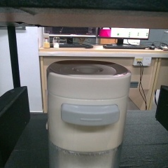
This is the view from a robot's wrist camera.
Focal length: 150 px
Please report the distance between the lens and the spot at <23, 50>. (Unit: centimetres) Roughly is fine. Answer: 143 cm, roughly.
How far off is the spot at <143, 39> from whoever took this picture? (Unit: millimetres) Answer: It's about 1924 mm away.
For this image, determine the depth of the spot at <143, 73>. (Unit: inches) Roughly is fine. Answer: Roughly 66 in.
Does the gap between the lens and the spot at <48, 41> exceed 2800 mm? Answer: No
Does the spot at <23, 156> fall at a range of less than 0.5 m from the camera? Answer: Yes
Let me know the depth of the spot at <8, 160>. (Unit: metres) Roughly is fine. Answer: Somewhere near 0.34 m.
